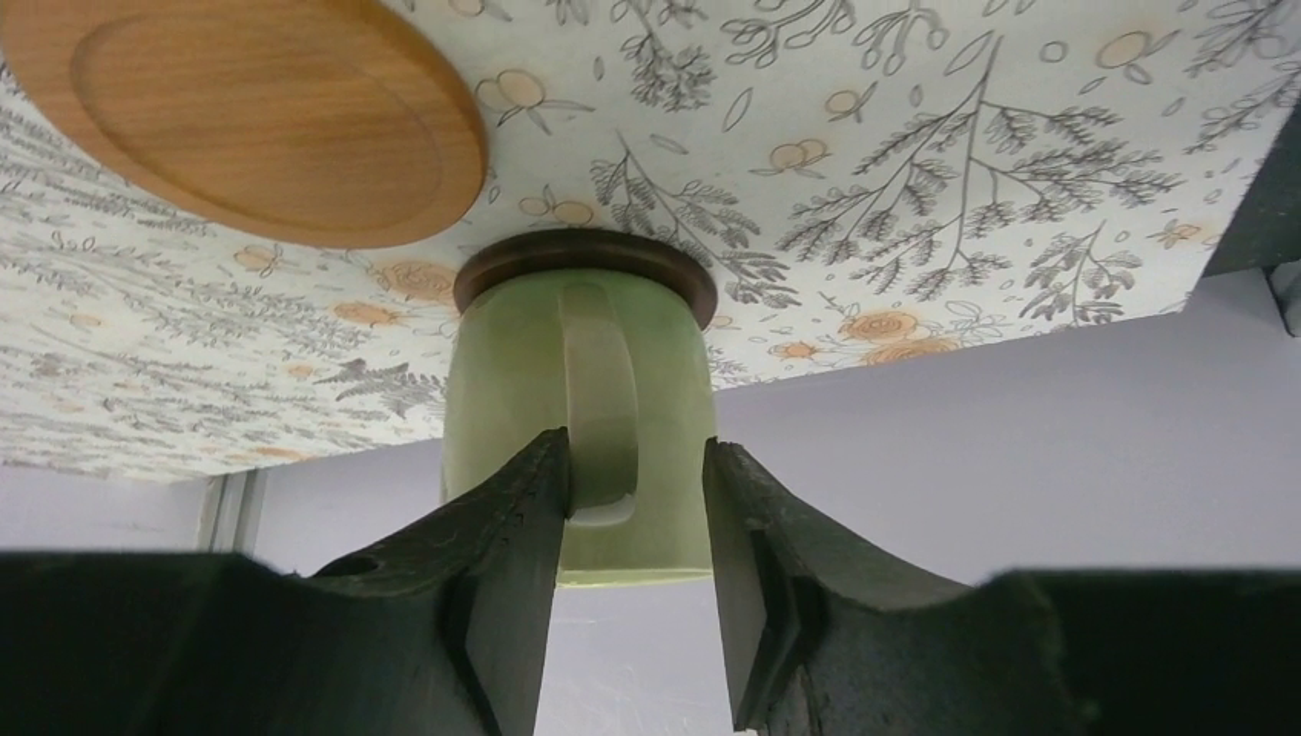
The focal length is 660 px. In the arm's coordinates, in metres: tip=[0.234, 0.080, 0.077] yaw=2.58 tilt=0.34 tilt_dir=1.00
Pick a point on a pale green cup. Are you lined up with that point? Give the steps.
Pale green cup: at (580, 345)
Going straight down, the gripper lands at: (644, 457)
Offset right in the picture ≈ -0.016 m
Offset up in the picture ≈ -0.004 m
Picture right, in the arm's axes = (cos(yaw), sin(yaw)) = (cos(2.58), sin(2.58)) = (-0.846, 0.533)
Picture up, in the arm's axes = (-sin(yaw), cos(yaw)) = (-0.533, -0.846)
Move = offset right × picture right + offset up × picture up = -0.016 × (-0.846, 0.533) + (-0.004) × (-0.533, -0.846) = (0.016, -0.005) m
Goal = tip + move = (0.234, 0.080) + (0.016, -0.005) = (0.250, 0.075) m
Distance to move = √(0.016² + (-0.005)²) = 0.017 m
Lined up (within 0.02 m)? 0.017 < 0.02, so yes
